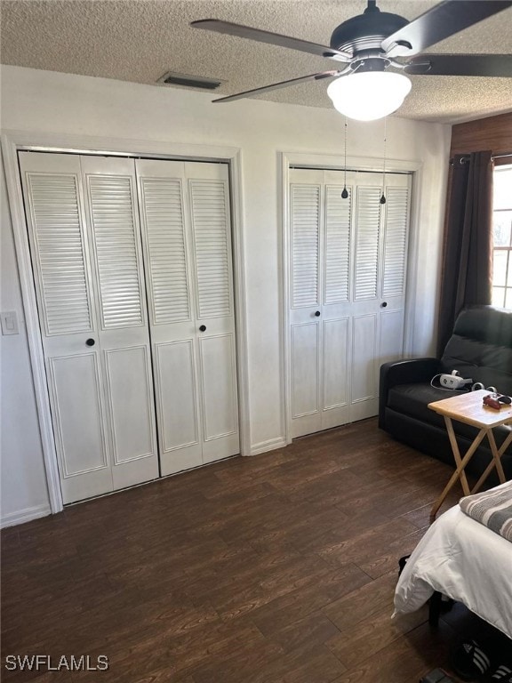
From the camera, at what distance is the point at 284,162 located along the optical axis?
3242 millimetres

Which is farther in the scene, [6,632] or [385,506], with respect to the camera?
[385,506]

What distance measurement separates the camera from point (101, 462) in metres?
3.00

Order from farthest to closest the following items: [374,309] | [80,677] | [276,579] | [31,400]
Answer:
[374,309], [31,400], [276,579], [80,677]

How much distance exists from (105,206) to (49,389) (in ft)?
3.82

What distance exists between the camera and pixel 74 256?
272cm

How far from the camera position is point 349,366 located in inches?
156

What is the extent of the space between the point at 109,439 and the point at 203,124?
2.14 metres

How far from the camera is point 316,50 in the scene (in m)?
1.40

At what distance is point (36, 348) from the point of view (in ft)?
8.70

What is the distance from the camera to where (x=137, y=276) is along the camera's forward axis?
2.93 meters

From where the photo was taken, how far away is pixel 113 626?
2016mm

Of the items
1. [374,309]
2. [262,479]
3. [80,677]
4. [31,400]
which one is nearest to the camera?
[80,677]

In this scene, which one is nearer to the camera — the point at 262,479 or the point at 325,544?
the point at 325,544

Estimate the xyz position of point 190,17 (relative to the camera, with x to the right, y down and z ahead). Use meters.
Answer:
(-0.27, -1.32, 1.85)

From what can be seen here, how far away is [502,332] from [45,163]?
3.37 metres

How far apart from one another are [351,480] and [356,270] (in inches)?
67.4

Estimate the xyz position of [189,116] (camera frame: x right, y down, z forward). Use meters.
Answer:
(-0.42, -1.43, 2.88)

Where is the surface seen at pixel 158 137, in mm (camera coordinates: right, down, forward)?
(-601, -1261, 2809)

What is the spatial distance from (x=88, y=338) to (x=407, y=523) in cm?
222

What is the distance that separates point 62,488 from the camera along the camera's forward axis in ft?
9.52

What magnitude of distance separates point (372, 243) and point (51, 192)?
2491 mm

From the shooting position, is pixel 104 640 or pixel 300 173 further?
pixel 300 173
